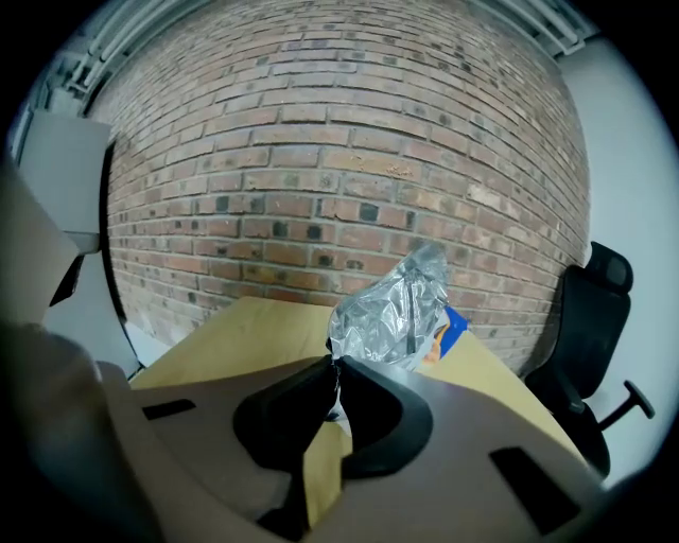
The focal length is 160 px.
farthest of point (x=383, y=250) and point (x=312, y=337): Point (x=383, y=250).
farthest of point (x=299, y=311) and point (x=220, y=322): Point (x=299, y=311).
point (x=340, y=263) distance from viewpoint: 387 millimeters.
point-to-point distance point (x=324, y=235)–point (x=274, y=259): 140 millimeters.
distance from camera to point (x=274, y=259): 387 millimeters.
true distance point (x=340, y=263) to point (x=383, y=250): 110 millimeters.
